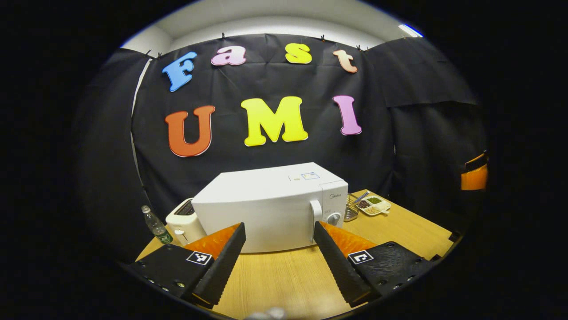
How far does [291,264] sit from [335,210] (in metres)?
0.217

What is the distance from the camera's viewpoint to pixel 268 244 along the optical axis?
33.4 cm

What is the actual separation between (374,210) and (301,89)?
0.803 meters

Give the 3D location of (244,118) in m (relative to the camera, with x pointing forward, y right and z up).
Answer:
(0.687, -0.199, 0.255)

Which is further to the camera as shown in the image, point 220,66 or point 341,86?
point 341,86

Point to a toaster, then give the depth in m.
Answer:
[184, 222], 0.301 m

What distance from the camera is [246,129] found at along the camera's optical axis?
0.694 meters

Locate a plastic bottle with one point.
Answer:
[155,224]

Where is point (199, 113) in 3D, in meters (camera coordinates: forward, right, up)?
(0.614, -0.441, 0.291)

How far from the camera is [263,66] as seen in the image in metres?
0.661

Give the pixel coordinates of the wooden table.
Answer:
[289, 275]

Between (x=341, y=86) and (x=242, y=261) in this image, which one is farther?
(x=341, y=86)

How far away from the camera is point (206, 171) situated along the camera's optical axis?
652 mm

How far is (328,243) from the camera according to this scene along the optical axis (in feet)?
0.311

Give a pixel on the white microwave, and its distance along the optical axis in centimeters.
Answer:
(266, 209), 30.0 centimeters

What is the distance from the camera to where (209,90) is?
61.2 centimetres

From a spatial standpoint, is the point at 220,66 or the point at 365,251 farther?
the point at 220,66

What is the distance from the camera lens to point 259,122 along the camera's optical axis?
2.317 ft

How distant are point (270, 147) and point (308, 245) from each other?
0.549m

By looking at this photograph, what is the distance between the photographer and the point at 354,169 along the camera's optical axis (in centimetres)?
82.1

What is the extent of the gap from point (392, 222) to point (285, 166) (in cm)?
50.6
